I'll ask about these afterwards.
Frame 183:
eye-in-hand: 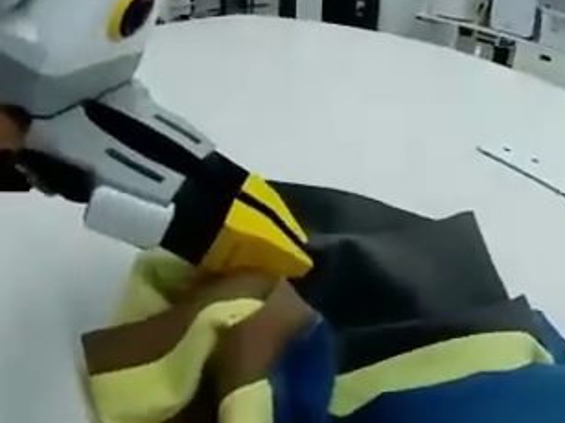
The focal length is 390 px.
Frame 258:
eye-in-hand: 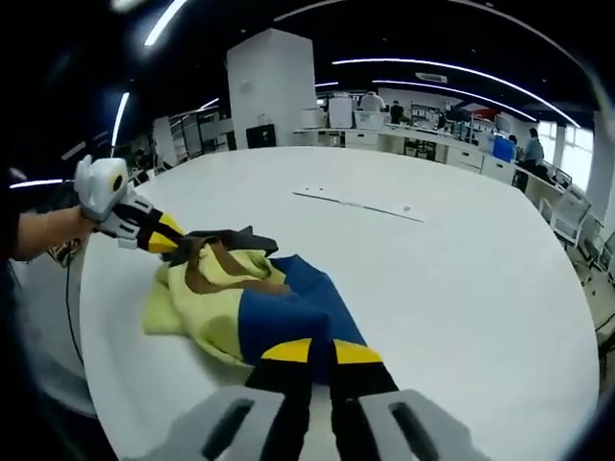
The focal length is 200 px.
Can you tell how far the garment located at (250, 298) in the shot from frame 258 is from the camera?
Roughly 13.1 cm.
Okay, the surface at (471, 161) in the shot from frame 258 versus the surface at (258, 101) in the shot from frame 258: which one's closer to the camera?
The surface at (471, 161) in the shot from frame 258.
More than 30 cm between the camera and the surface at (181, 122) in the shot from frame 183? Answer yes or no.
No.
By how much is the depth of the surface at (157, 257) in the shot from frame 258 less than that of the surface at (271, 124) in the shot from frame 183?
12.6 cm.
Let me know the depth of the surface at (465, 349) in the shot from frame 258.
Roughly 14.1 cm.
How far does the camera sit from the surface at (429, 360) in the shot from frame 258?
Roughly 14.2 cm.
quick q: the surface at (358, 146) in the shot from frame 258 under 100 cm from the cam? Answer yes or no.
No.
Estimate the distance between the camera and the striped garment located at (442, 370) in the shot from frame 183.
Roughly 12.8 cm.
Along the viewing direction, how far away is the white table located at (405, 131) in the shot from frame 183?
Roughly 40.7 cm.
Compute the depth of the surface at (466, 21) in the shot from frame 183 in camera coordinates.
Roughly 206.1 cm.
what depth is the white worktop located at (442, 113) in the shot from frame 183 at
Roughly 47.0 cm.
